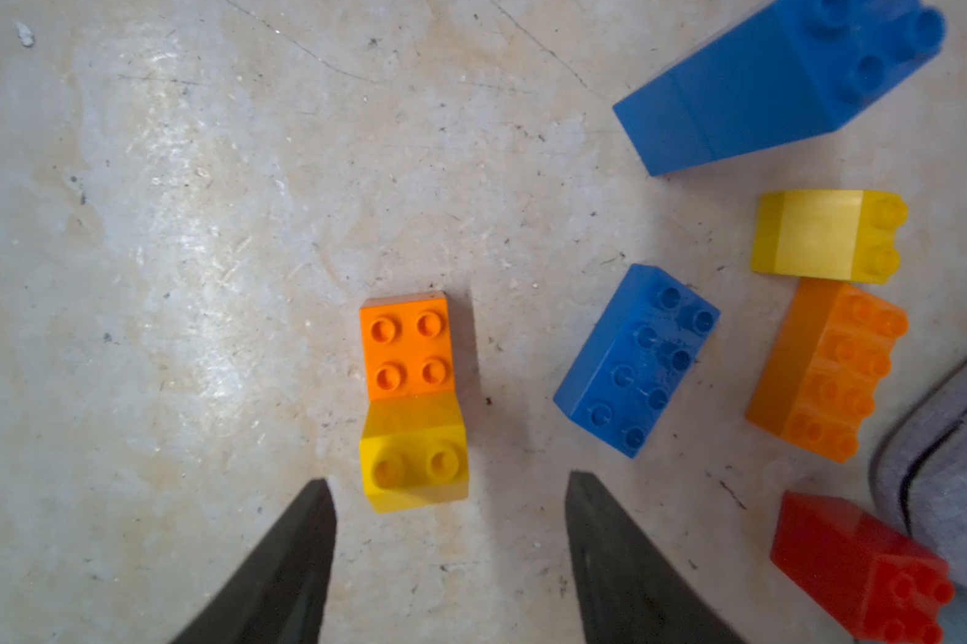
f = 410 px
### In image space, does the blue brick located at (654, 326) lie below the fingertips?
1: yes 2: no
2

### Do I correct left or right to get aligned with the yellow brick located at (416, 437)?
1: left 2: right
1

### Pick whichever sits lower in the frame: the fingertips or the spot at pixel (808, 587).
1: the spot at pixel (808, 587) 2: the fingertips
1

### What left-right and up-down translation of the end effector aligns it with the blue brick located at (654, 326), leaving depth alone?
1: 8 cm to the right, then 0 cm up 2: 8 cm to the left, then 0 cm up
1

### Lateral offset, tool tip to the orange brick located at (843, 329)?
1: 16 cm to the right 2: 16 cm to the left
1

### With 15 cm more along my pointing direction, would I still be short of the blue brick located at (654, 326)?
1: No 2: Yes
1

